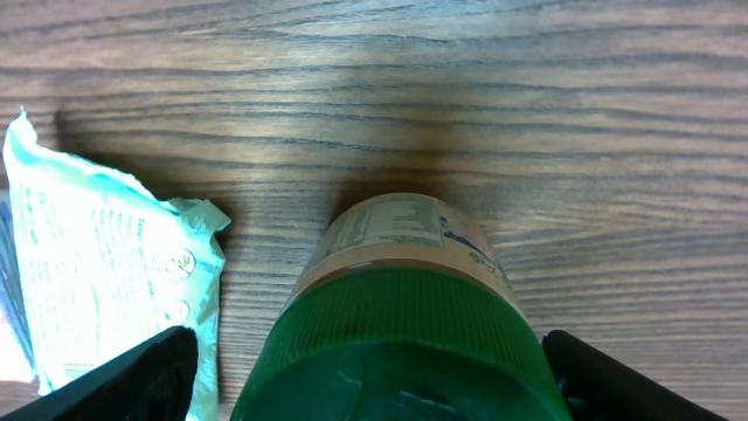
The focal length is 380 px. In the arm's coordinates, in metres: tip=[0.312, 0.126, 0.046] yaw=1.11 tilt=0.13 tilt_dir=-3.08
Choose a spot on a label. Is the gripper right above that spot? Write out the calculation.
Label: at (401, 227)
Where the gripper would land: (380, 256)
Error right in the image ≈ 0.007 m
Error up in the image ≈ 0.025 m
Image right, in the arm's axes = (cos(yaw), sin(yaw)) = (cos(1.11), sin(1.11)) = (0.445, 0.896)
Image up, in the arm's axes = (-sin(yaw), cos(yaw)) = (-0.896, 0.445)
Move = error right × image right + error up × image up = 0.007 × (0.445, 0.896) + 0.025 × (-0.896, 0.445) = (-0.019, 0.017) m
Target = tip + move = (0.312, 0.126) + (-0.019, 0.017) = (0.293, 0.143) m
Length of the move = √((-0.019)² + 0.017²) = 0.025 m
Lined up (within 0.02 m)? 0.025 ≥ 0.02, so no
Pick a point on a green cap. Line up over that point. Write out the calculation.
Green cap: at (401, 344)
Where the gripper would land: (380, 256)
Error right in the image ≈ 0.007 m
Error up in the image ≈ 0.021 m, ignoring height (the point only appears below the landing spot because of the viewpoint)
Image right, in the arm's axes = (cos(yaw), sin(yaw)) = (cos(1.11), sin(1.11)) = (0.445, 0.896)
Image up, in the arm's axes = (-sin(yaw), cos(yaw)) = (-0.896, 0.445)
Move = error right × image right + error up × image up = 0.007 × (0.445, 0.896) + 0.021 × (-0.896, 0.445) = (-0.016, 0.016) m
Target = tip + move = (0.312, 0.126) + (-0.016, 0.016) = (0.296, 0.142) m
Length of the move = √((-0.016)² + 0.016²) = 0.023 m
Lined up before moving (within 0.02 m)? 0.023 ≥ 0.02, so no
